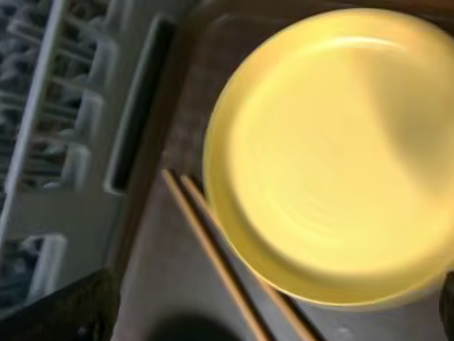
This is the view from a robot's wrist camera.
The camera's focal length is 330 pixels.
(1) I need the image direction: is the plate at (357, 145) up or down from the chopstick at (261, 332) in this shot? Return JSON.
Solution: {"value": "up"}
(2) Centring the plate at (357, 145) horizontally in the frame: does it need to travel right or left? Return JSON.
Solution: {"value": "left"}
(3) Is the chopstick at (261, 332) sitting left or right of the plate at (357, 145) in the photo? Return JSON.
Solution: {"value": "left"}
